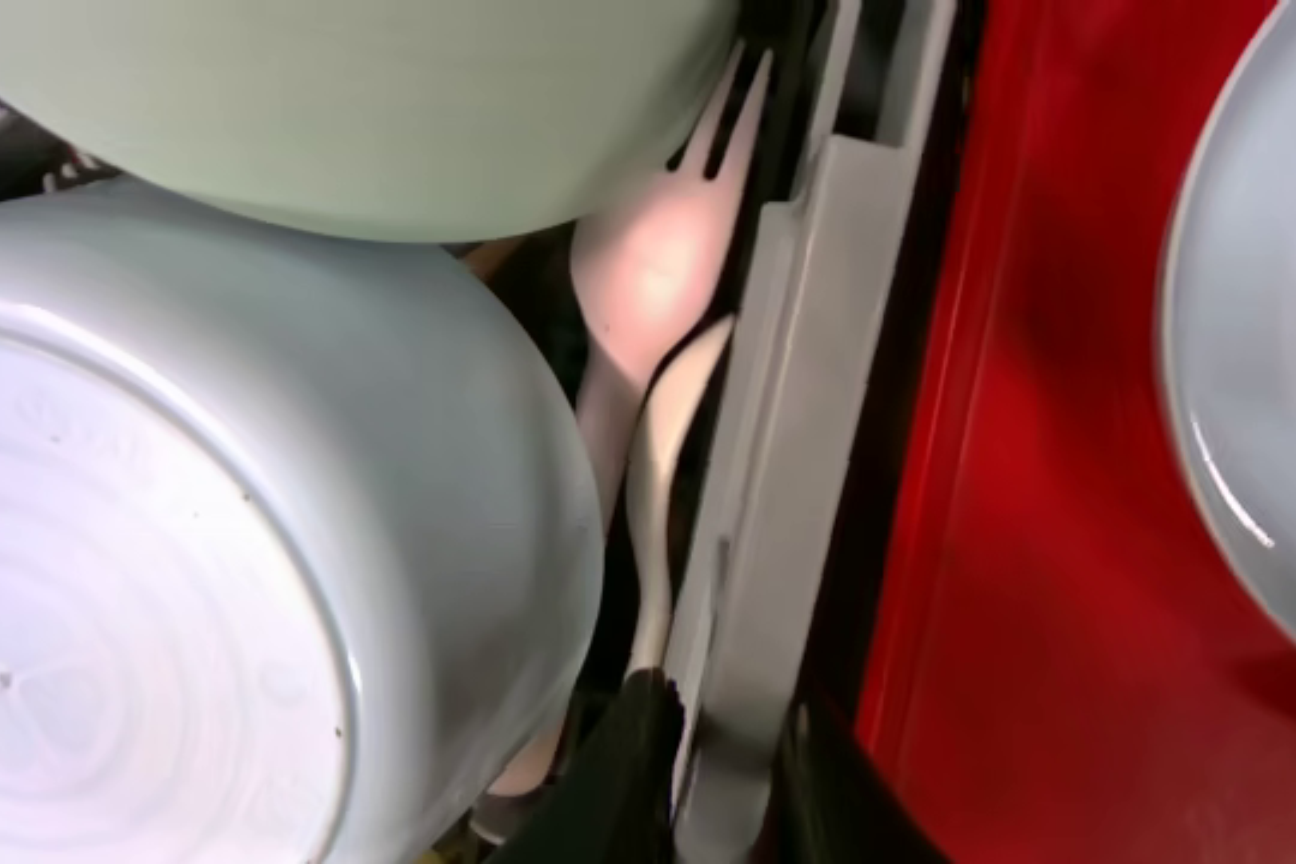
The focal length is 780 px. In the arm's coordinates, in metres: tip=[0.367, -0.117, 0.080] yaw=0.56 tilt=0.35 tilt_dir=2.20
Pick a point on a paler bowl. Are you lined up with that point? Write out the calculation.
Paler bowl: pixel (205, 553)
Going straight down, the gripper lands at: (724, 710)
Gap right in the picture ≈ -0.055 m
Gap up in the picture ≈ 0.021 m
Picture right, in the arm's axes = (cos(yaw), sin(yaw)) = (cos(0.56), sin(0.56)) = (0.847, 0.531)
Picture up, in the arm's axes = (-sin(yaw), cos(yaw)) = (-0.531, 0.847)
Move = gap right × picture right + gap up × picture up = -0.055 × (0.847, 0.531) + 0.021 × (-0.531, 0.847) = (-0.058, -0.011) m
Target = tip + move = (0.367, -0.117) + (-0.058, -0.011) = (0.309, -0.128) m
Distance to move = √((-0.058)² + (-0.011)²) = 0.059 m
Lined up (within 0.02 m)? 0.059 ≥ 0.02, so no
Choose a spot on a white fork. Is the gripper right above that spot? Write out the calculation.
White fork: pixel (654, 255)
Going straight down, the gripper lands at: (724, 710)
Gap right in the picture ≈ -0.015 m
Gap up in the picture ≈ 0.060 m
Picture right, in the arm's axes = (cos(yaw), sin(yaw)) = (cos(0.56), sin(0.56)) = (0.847, 0.531)
Picture up, in the arm's axes = (-sin(yaw), cos(yaw)) = (-0.531, 0.847)
Move = gap right × picture right + gap up × picture up = -0.015 × (0.847, 0.531) + 0.060 × (-0.531, 0.847) = (-0.045, 0.043) m
Target = tip + move = (0.367, -0.117) + (-0.045, 0.043) = (0.322, -0.074) m
Distance to move = √((-0.045)² + 0.043²) = 0.062 m
Lined up (within 0.02 m)? 0.062 ≥ 0.02, so no
